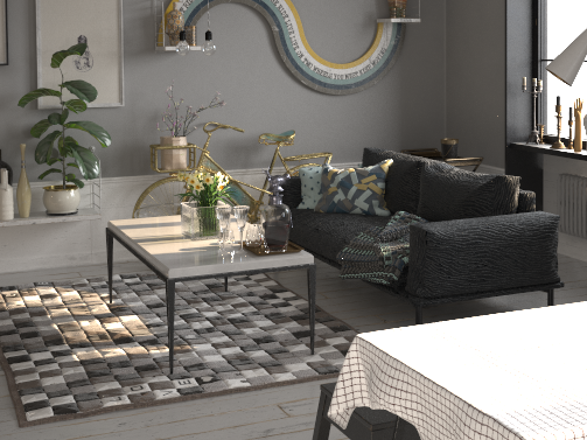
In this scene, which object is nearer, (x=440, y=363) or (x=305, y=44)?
(x=440, y=363)

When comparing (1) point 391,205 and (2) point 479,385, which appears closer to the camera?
(2) point 479,385

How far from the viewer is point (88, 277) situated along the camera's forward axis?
7044 millimetres

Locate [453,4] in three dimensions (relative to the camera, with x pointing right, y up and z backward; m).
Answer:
(1.26, 1.71, -8.00)

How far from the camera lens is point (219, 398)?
15.3ft

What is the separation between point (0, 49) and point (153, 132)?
1180 mm

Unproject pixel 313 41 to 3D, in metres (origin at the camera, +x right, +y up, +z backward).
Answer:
(0.15, 1.35, -7.78)

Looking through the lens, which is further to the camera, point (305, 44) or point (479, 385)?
point (305, 44)

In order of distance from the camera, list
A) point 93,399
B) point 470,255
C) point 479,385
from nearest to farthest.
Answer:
1. point 479,385
2. point 93,399
3. point 470,255

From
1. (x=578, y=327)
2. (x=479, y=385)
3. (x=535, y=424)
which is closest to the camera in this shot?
(x=535, y=424)

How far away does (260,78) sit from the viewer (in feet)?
25.2

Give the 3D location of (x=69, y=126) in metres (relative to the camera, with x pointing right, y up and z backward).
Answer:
(-1.49, 0.63, -7.04)

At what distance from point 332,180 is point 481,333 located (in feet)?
13.9

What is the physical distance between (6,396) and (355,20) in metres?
4.22

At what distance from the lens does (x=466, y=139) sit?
8.00 m

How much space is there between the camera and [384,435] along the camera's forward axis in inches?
120

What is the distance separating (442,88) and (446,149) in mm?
849

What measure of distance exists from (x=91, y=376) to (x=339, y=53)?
376cm

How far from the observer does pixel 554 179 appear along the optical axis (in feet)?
24.3

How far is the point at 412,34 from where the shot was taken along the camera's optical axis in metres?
8.07

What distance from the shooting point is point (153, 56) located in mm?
7374

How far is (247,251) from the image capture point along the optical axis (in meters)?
5.20

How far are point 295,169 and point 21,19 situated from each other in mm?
2186
